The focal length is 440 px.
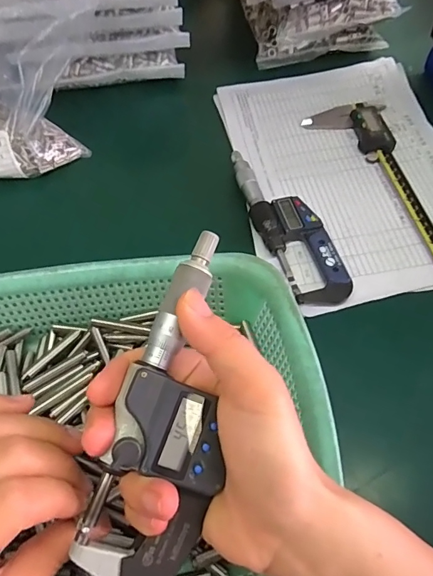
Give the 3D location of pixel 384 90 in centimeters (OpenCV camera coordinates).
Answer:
(18.7, -22.0, 49.0)

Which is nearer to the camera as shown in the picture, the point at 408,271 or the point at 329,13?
the point at 408,271

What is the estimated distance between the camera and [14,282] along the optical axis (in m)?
0.31

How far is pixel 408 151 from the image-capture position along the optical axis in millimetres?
446

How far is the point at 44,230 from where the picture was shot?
18.26 inches

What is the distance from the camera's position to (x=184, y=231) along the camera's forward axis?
18.08 inches

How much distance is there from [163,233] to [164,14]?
0.23 meters

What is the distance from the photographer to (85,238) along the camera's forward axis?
466mm

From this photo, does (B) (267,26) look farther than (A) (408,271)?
Yes

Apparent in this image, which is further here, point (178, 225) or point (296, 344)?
point (178, 225)

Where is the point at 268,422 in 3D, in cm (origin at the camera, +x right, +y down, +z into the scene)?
(2.1, 5.4, 17.3)

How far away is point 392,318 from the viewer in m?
0.36

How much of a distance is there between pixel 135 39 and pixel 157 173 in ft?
0.50

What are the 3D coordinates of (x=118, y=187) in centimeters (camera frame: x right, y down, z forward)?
(-10.5, -10.7, 46.7)

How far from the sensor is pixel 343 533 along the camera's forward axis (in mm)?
173

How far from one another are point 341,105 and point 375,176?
0.10 metres

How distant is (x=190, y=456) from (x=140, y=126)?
1.314 ft

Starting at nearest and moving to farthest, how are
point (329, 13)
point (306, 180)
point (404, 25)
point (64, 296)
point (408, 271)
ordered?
1. point (64, 296)
2. point (408, 271)
3. point (306, 180)
4. point (329, 13)
5. point (404, 25)

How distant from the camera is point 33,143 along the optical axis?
435mm

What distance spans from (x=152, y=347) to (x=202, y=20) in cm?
58.1

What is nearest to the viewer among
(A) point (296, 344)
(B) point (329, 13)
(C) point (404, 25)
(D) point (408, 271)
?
(A) point (296, 344)

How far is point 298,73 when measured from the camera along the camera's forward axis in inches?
20.21

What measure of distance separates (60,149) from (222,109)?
18.1cm
